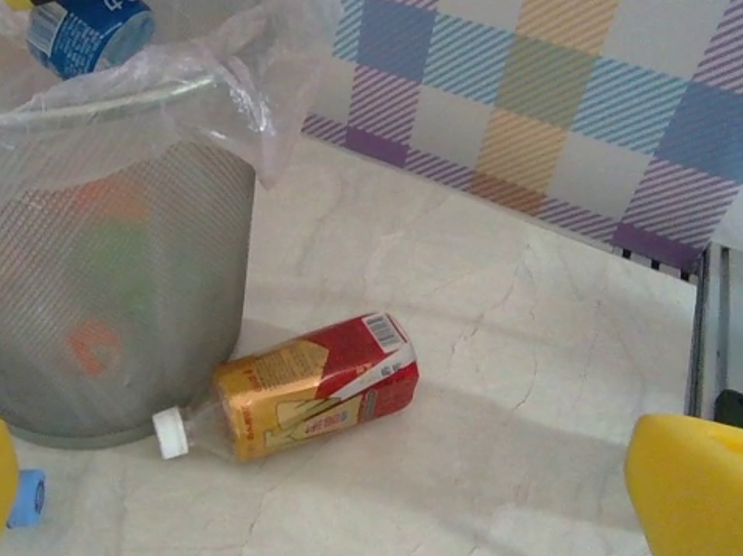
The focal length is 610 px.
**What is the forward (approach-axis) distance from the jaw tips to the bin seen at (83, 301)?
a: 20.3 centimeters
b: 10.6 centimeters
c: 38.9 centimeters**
a: 20.3 centimeters

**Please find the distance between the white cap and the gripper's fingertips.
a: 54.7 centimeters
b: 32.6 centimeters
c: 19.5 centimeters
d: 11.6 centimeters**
b: 32.6 centimeters

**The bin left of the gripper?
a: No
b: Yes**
b: Yes

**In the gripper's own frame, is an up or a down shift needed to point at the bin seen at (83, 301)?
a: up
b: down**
b: down

